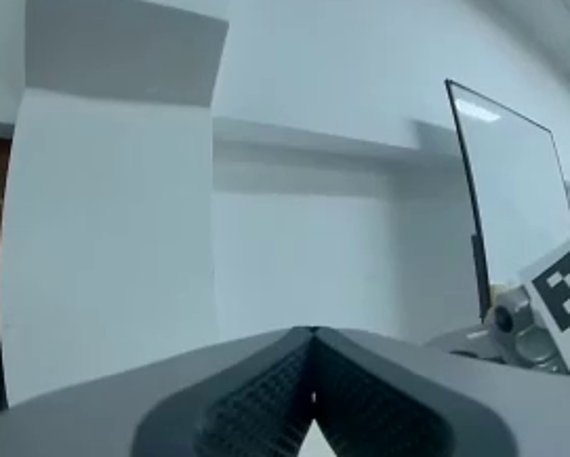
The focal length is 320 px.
If you stretched a string from point column 278, row 302 straight to point column 367, row 215, how long would it be? Reply in plain English.

The vector from point column 278, row 302 to point column 367, row 215 has a length of 43.0 cm.

For this photo, is point column 186, row 72 or point column 367, row 215 closer to the camera? Reply in plain English.

Checking point column 186, row 72 against point column 367, row 215, the one with less depth is point column 186, row 72.

Is point column 560, row 203 nearer to the point the photo was taken from than point column 505, row 53? Yes or no?

Yes

